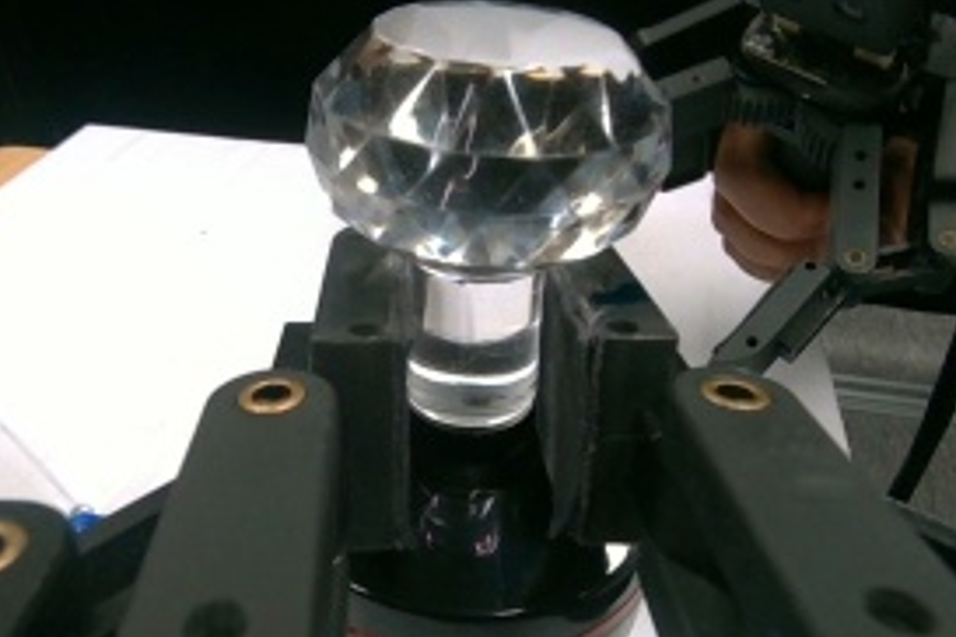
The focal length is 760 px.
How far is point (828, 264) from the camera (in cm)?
20.4
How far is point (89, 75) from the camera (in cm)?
126.3
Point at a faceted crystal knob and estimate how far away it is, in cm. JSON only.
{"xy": [488, 131], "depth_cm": 7.9}
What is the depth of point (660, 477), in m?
0.08
